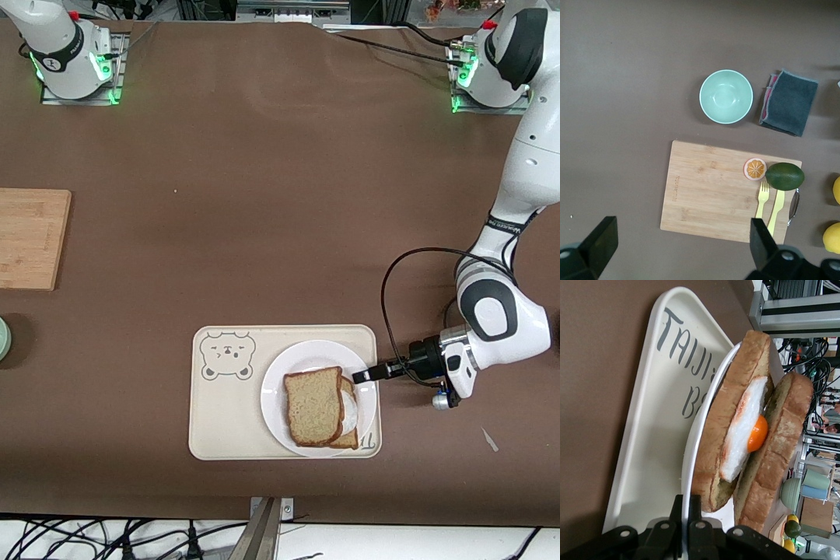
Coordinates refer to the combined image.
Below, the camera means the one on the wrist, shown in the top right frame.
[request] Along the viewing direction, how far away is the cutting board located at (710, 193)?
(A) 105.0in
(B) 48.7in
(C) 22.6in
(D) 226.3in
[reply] (C)
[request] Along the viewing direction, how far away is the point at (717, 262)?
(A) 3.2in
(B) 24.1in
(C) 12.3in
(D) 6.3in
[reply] (B)
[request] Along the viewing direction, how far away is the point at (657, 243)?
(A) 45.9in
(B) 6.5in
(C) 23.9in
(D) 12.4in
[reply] (C)
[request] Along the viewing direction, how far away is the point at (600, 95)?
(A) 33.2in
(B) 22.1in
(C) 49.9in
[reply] (B)
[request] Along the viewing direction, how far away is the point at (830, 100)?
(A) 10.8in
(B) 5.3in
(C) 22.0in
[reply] (C)
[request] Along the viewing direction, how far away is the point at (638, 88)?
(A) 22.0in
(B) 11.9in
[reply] (A)
